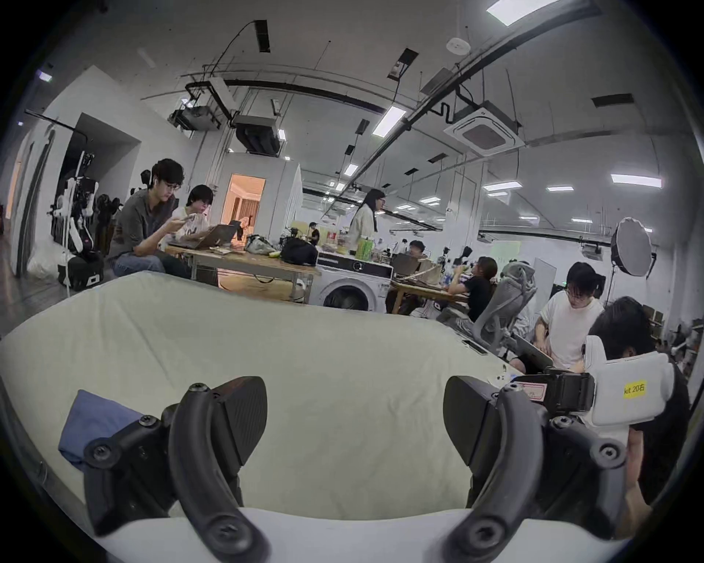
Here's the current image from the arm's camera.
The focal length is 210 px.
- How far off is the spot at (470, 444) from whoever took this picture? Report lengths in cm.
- 7.0cm.
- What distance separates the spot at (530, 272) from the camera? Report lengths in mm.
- 1205mm.
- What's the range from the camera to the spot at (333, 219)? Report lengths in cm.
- 852.2cm.
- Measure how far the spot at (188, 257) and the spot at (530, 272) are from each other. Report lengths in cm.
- 251.2cm.
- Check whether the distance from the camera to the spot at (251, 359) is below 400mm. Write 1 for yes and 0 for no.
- 0
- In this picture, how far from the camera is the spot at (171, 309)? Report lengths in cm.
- 59.3cm.
